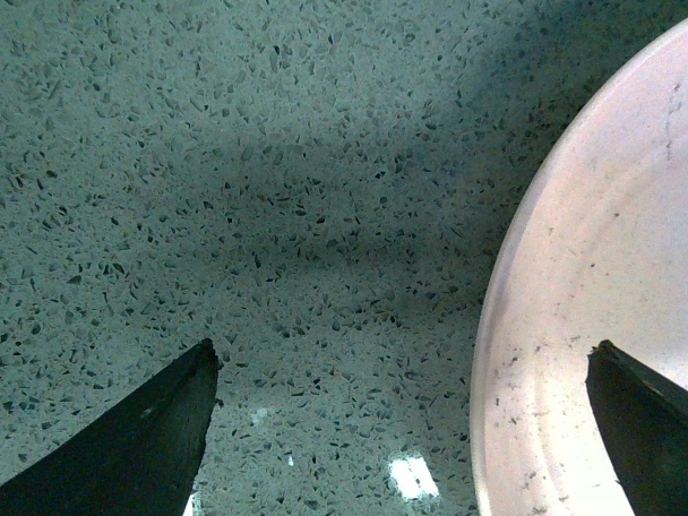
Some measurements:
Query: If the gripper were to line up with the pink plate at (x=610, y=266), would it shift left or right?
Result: Right
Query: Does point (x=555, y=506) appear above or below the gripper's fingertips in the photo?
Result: Below
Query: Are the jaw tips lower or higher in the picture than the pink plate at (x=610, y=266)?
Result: Lower
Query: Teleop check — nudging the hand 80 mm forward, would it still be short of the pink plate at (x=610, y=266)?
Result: No
